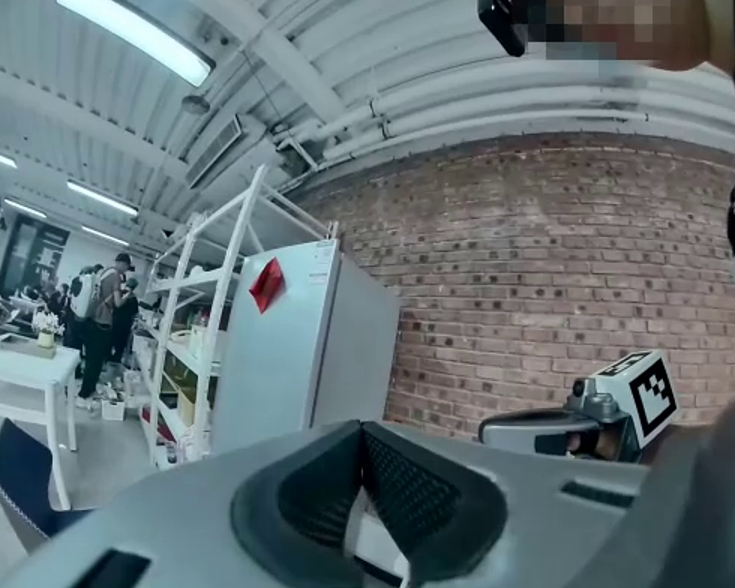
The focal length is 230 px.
Is pixel (426, 236) less than 700mm from the camera? True or false?

False

Is it pixel (447, 140) or pixel (284, 297) that's closer to the camera?

pixel (284, 297)

From pixel (432, 122), how far is pixel (387, 386), in millimeters?

1452

farther from camera: pixel (498, 377) than pixel (450, 242)? True or false?

False

Is pixel (387, 386) further away from the camera than pixel (432, 122)? True or false?

False

How far would I have to move to get from pixel (284, 297) to pixel (450, 242) in a straight line, in millimeters?

862

What is the direct line distance between pixel (498, 377) and pixel (447, 140), in millimeters?

1416

